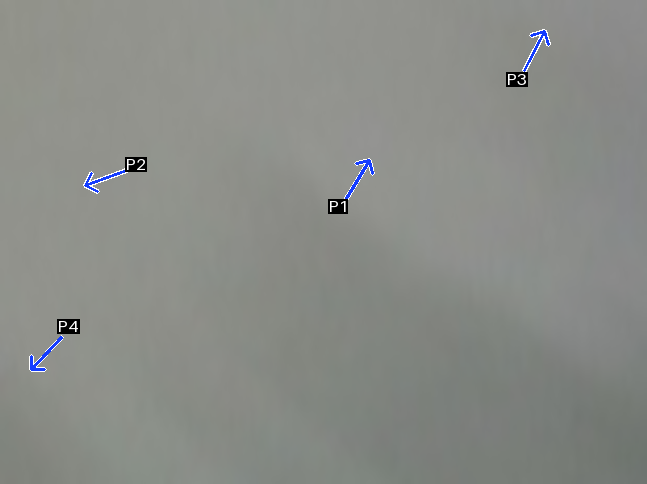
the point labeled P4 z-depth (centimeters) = 14.6
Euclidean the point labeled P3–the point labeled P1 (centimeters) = 4.0
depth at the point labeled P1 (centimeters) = 15.2
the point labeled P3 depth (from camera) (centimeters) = 15.8
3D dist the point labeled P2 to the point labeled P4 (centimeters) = 3.3
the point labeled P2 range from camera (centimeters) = 16.0
